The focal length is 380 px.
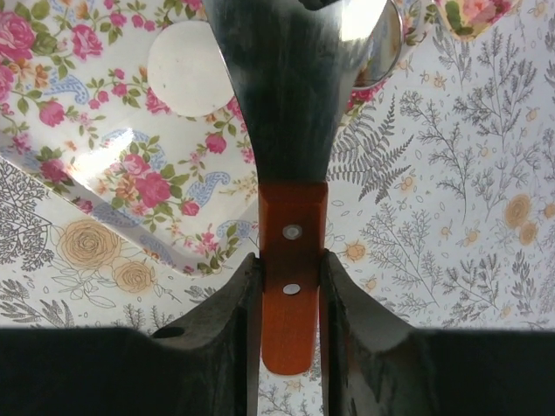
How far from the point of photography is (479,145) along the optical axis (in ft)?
1.221

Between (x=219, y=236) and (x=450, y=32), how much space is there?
0.266 m

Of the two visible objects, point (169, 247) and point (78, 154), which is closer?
point (78, 154)

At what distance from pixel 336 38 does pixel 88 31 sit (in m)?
0.211

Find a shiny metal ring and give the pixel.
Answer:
(385,42)

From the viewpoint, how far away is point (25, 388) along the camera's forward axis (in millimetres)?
32

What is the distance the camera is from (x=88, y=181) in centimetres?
26.7

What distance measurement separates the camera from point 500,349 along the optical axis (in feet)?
0.105

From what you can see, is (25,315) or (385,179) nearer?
(25,315)

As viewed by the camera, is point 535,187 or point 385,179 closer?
point 385,179

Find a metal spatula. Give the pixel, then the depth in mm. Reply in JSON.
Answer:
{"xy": [294, 86], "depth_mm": 100}

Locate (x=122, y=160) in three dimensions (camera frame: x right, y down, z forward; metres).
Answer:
(-0.108, -0.033, 0.270)

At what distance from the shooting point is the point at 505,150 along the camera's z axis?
15.17 inches

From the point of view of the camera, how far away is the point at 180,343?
62mm

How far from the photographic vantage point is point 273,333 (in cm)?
15.3

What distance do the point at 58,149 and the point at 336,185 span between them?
21.4cm

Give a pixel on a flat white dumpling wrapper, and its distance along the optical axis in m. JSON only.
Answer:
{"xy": [189, 68], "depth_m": 0.260}

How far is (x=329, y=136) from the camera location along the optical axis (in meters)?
0.110

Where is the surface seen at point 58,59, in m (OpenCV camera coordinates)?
(-0.136, -0.093, 0.241)

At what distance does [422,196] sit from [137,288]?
0.274 metres
